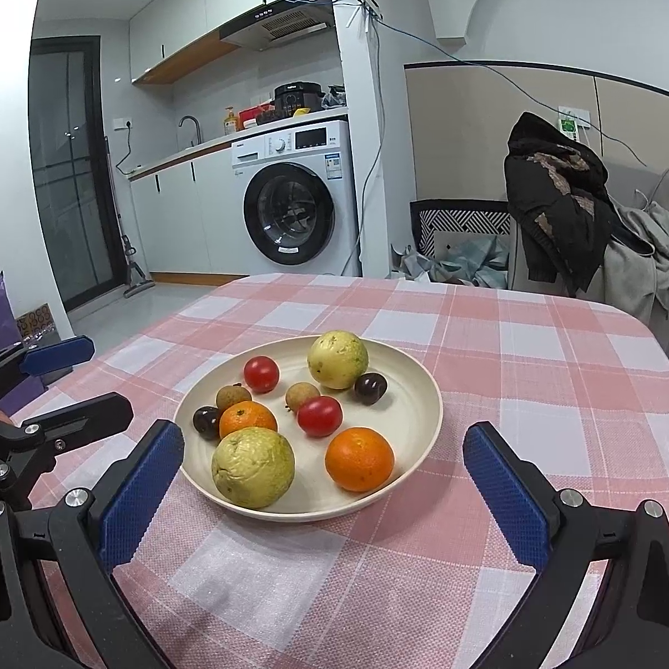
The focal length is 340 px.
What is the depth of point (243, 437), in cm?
17.7
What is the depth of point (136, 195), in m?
2.088
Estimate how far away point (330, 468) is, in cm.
18.6
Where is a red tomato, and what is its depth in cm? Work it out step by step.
Location: (318, 417)
Opposite edges: (305, 431), (336, 400)
Span in pixels = sqrt((336 - 305)**2 + (431 - 400)**2) = 44 px
Physical span ~ 3.0 cm
Distance from the camera = focal length * physical span / span in pixels = 340 * 3.0 / 44 = 23.2 cm
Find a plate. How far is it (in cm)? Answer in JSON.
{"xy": [407, 414], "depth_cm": 24.6}
